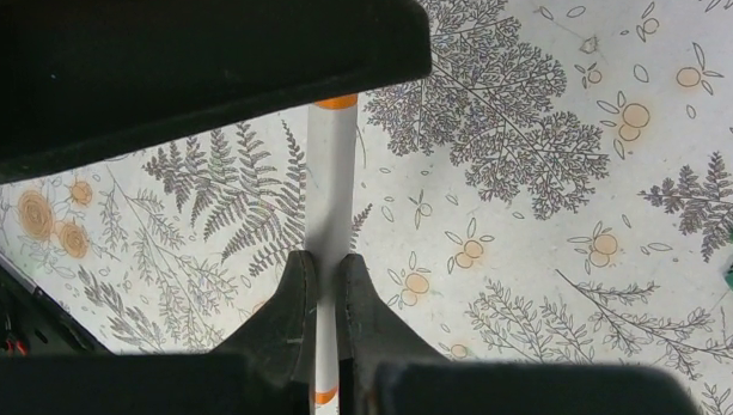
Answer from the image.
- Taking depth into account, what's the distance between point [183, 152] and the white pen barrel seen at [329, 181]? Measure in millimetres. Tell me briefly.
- Roughly 216 mm.
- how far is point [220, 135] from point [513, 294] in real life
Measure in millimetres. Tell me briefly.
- Straight line: 188 mm.
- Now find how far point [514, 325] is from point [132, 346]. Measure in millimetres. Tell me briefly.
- They're about 270 mm apart.
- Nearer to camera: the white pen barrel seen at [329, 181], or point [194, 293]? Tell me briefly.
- The white pen barrel seen at [329, 181] is closer.
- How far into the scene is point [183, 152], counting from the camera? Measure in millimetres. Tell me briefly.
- Point [183, 152] sits about 318 mm away.
